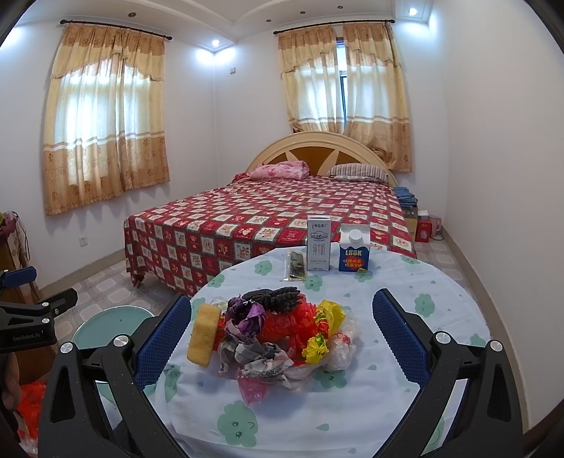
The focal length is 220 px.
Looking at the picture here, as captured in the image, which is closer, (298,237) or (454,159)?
(298,237)

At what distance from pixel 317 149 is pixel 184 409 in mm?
2701

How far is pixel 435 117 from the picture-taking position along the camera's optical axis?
186.4cm

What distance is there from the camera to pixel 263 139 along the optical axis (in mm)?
2832

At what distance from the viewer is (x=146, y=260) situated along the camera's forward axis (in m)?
1.29

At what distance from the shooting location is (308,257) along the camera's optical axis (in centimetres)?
52.8

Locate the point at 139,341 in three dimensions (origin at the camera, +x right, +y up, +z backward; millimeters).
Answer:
(-54, -43, -64)

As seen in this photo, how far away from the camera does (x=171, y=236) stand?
105.7 cm

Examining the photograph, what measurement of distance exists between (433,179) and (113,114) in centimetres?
350.3

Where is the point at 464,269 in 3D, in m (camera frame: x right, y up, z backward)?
(1.558, -0.341, -1.415)

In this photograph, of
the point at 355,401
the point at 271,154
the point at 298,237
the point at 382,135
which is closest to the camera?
the point at 355,401

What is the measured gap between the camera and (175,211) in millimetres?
1272

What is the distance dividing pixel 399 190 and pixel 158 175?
2679mm

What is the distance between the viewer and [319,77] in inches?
89.46

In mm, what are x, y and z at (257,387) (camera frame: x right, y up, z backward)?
(-28, -181, -210)

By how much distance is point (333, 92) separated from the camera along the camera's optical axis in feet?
7.52

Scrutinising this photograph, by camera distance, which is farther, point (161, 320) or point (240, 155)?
point (240, 155)

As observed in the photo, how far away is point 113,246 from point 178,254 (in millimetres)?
1449

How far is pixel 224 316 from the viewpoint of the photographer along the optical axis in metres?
0.28

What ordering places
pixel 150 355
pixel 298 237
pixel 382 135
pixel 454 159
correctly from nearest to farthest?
pixel 150 355 < pixel 298 237 < pixel 454 159 < pixel 382 135

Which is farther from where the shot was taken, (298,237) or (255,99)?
(255,99)

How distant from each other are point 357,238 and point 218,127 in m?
3.19

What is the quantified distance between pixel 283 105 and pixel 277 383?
2.95 metres
